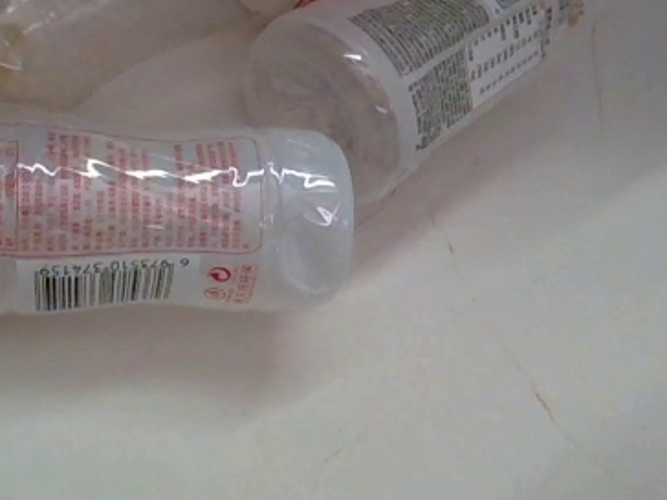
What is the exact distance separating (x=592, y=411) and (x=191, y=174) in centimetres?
21.5

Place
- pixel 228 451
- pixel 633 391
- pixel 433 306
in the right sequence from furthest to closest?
pixel 633 391 → pixel 433 306 → pixel 228 451

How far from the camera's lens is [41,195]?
17.3 cm

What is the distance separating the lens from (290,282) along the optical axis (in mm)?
198

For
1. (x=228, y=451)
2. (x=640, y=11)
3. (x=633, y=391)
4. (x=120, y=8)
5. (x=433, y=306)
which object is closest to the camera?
(x=120, y=8)

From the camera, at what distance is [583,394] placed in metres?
0.313

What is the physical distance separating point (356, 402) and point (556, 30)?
16.0cm

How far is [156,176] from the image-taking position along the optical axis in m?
0.185

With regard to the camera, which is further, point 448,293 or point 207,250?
point 448,293

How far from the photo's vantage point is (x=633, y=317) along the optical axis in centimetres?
34.0

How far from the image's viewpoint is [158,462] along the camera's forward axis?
22.3cm

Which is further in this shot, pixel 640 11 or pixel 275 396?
pixel 640 11

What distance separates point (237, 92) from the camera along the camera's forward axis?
27.0 cm

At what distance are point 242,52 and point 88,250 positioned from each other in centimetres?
12.6

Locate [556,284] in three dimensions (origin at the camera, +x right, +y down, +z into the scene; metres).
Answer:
(0.099, 0.016, 0.322)

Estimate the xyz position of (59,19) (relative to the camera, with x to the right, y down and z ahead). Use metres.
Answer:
(-0.074, -0.062, 0.194)

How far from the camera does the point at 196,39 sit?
24.6 cm

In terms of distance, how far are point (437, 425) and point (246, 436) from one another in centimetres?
7.7

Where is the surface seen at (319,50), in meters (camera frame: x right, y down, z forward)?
(-0.004, -0.061, 0.221)

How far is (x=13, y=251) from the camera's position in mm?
172

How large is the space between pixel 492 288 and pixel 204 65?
147mm

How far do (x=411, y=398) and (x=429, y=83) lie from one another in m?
0.117

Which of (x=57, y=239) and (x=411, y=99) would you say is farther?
(x=411, y=99)
